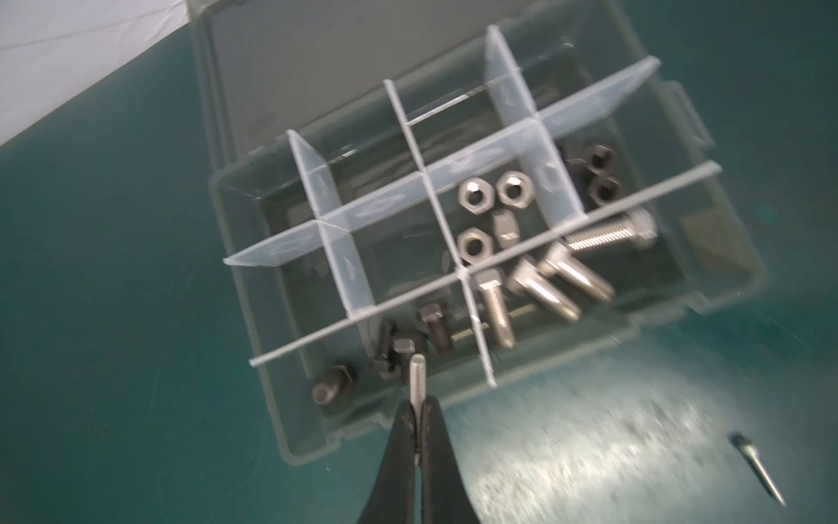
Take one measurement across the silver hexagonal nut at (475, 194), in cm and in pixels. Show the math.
Physical size: about 2.8 cm
Edge pixels: (461, 184), (492, 207)
Apparent size = sqrt((492 - 461)^2 + (207 - 184)^2) = 39 px
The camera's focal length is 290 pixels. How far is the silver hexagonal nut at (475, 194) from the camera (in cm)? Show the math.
Depth = focal length * physical size / apparent size = 290 * 2.8 / 39 = 20.8 cm
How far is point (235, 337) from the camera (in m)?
0.26
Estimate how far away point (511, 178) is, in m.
0.21
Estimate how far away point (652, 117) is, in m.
0.18
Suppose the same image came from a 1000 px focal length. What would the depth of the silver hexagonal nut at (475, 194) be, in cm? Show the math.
Depth = focal length * physical size / apparent size = 1000 * 2.8 / 39 = 71.8 cm
